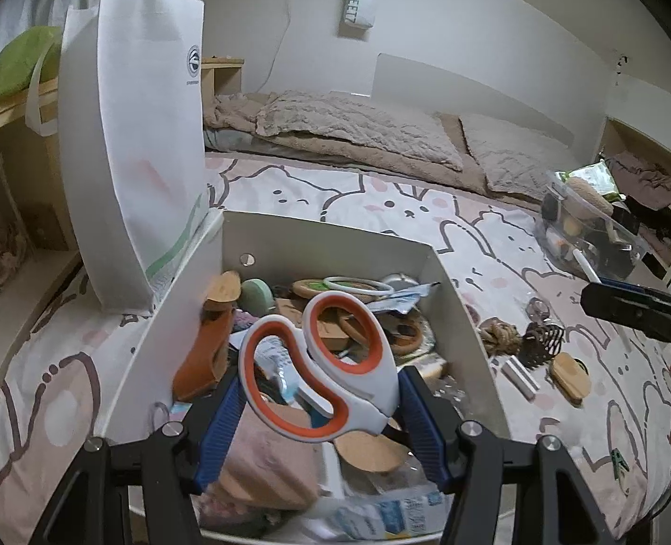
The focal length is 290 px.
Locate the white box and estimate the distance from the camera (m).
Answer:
(322, 242), 0.352 m

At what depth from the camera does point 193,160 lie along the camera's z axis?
1.152 feet

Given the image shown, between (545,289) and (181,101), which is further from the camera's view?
(545,289)

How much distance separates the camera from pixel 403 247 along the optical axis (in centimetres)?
35.6

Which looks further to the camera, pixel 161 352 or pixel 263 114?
pixel 263 114

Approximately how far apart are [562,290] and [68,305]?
3.109ft

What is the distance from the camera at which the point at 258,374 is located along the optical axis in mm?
242

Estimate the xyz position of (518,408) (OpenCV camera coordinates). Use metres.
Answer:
(0.245, 0.171, 0.296)

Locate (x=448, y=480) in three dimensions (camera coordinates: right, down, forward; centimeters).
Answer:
(3.1, 5.4, 5.8)

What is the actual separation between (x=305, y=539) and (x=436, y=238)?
22.57 inches

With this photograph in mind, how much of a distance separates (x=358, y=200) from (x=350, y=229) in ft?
1.156

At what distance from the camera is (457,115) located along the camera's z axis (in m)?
1.102

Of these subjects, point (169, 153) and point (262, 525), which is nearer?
point (262, 525)

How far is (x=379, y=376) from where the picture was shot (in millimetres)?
109

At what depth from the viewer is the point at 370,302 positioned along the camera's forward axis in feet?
0.992

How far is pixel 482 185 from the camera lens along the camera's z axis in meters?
0.892

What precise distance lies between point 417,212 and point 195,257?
0.547 m

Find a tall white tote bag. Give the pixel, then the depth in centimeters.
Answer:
[132,161], 22.7 centimeters

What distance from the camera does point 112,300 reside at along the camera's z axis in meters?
0.285
